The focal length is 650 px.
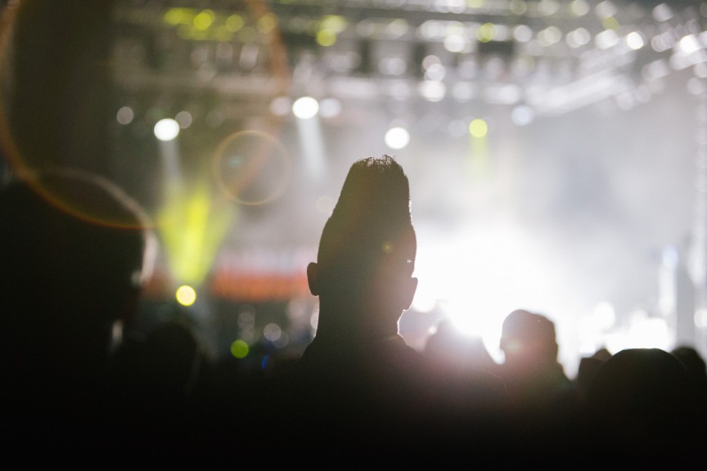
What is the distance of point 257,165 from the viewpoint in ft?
56.0

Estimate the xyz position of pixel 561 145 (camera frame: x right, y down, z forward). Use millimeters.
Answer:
(4987, -2146, 15555)

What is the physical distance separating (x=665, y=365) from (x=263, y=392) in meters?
0.92

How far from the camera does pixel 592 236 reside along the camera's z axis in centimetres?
1509

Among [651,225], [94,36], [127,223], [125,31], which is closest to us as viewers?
[127,223]

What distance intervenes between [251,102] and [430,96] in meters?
4.34

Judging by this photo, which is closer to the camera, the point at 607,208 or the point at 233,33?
the point at 233,33

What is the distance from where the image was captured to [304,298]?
1658 centimetres

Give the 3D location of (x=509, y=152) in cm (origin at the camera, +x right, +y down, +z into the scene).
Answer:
(391, -209, 1631)

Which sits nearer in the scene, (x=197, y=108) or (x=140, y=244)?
(x=140, y=244)

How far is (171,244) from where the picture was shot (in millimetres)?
17312

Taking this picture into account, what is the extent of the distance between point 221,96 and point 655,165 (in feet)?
31.4

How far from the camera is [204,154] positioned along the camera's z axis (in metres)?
16.5

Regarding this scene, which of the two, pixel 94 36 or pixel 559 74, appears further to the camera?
pixel 559 74

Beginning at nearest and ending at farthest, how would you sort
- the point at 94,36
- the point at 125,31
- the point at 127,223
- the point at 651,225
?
the point at 127,223 < the point at 94,36 < the point at 125,31 < the point at 651,225

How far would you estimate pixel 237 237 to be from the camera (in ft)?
57.7

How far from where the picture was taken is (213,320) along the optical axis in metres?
16.3

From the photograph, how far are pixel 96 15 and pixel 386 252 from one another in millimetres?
2733

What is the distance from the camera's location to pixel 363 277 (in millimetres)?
1307

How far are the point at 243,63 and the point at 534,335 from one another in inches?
456

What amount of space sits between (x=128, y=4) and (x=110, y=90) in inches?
309

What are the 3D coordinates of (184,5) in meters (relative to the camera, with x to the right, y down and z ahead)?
(-2.74, -3.73, 10.52)

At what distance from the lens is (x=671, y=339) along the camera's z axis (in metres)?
11.1
